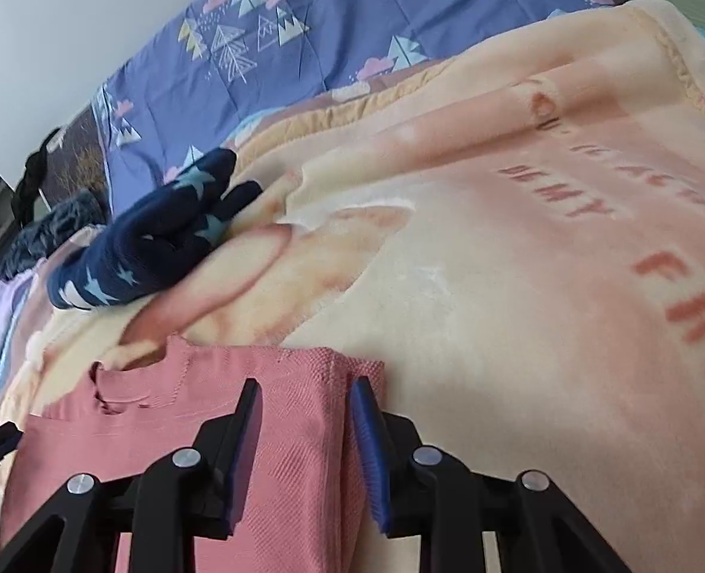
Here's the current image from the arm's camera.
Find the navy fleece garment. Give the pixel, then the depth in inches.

(160,243), 12.3 inches

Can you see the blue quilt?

Yes.

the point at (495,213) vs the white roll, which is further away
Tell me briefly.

I don't see the white roll anywhere in the frame.

